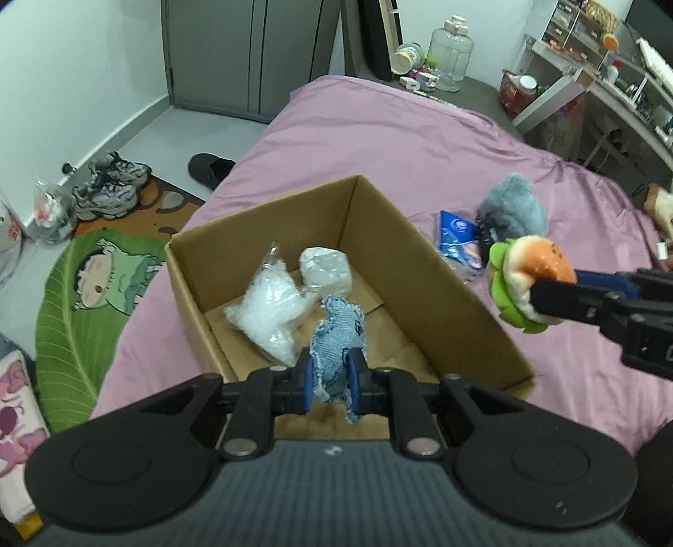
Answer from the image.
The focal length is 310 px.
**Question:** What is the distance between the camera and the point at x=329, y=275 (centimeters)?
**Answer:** 24.8 cm.

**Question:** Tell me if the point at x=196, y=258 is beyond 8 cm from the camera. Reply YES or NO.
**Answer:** YES

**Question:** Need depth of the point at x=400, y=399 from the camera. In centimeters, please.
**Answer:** Looks like 8.3 cm.

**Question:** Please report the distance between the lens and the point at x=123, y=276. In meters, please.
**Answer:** Close to 0.745 m.

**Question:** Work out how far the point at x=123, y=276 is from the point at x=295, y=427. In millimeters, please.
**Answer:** I'd say 780 mm.

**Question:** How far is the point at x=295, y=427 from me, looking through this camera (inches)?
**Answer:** That's 8.5 in.

